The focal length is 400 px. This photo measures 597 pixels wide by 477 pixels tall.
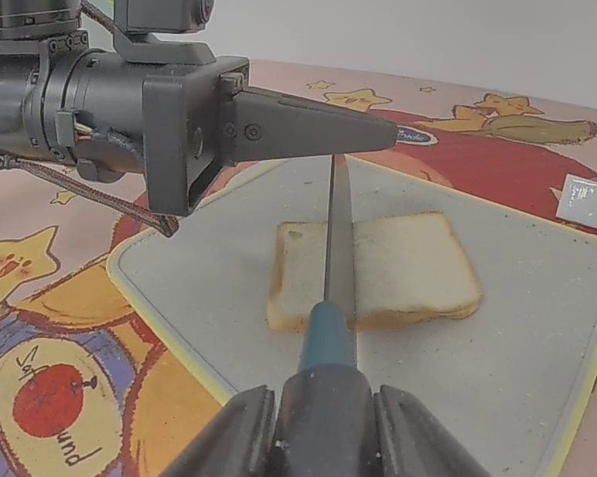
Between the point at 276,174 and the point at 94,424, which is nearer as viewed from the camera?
the point at 94,424

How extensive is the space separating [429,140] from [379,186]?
96 millimetres

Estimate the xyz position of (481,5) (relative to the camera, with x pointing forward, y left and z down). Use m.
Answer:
(0.383, -0.208, -0.264)

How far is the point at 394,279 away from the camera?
0.189 m

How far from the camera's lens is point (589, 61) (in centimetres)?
33.7

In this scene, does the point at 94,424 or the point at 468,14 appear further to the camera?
the point at 468,14

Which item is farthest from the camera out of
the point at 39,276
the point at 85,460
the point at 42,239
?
the point at 42,239

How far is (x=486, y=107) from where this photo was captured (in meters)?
0.386

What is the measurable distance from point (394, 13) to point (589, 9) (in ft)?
0.783

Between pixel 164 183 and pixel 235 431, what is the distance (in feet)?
0.291

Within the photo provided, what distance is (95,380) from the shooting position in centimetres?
17.7

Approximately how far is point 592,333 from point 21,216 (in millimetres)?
406

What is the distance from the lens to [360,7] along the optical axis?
0.484m

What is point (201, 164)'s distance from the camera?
14.8cm

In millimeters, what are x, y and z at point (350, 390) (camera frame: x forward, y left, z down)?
(81, -10, 32)

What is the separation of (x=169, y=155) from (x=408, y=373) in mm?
125

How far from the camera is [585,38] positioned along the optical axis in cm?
32.7

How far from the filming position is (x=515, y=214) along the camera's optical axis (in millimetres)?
233

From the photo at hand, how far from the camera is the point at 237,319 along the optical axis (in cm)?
19.6

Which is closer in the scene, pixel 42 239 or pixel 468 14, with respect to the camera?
pixel 42 239

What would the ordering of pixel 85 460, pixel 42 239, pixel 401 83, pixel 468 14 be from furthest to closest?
pixel 401 83 > pixel 468 14 > pixel 42 239 > pixel 85 460

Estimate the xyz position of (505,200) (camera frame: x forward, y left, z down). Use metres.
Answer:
(0.249, -0.139, -0.023)

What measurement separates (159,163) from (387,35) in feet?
1.496
